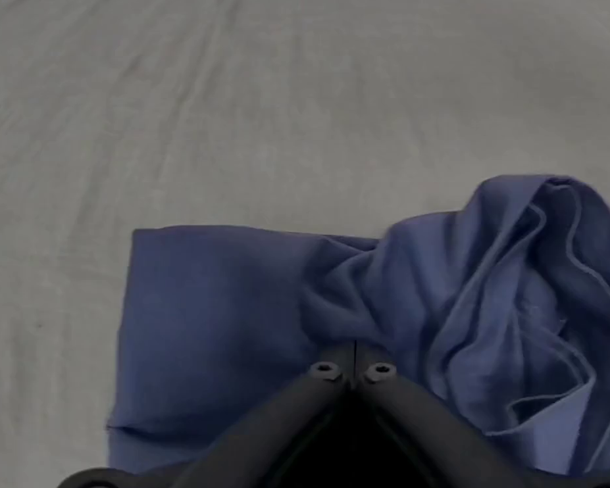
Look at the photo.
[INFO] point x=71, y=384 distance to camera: 12.7 centimeters
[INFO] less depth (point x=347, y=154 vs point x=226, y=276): Point x=226, y=276
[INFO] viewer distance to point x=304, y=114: 21.4 centimeters
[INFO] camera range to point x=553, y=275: 13.4 centimeters
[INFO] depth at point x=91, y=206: 17.6 centimeters
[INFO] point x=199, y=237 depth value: 13.7 centimeters
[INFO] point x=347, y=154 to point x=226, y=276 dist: 10.0 centimeters
